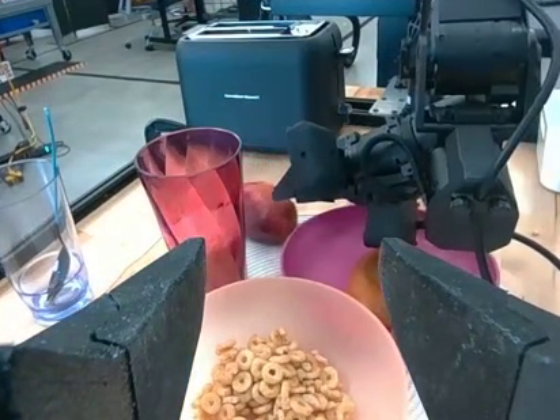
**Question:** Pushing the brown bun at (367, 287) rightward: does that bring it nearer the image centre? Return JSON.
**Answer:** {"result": "no"}

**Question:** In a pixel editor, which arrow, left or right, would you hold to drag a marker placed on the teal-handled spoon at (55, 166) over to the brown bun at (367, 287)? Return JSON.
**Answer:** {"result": "right"}

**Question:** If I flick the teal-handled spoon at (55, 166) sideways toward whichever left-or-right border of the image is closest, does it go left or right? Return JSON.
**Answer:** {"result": "left"}

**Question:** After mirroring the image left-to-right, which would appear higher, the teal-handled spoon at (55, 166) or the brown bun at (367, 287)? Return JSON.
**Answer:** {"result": "the teal-handled spoon"}

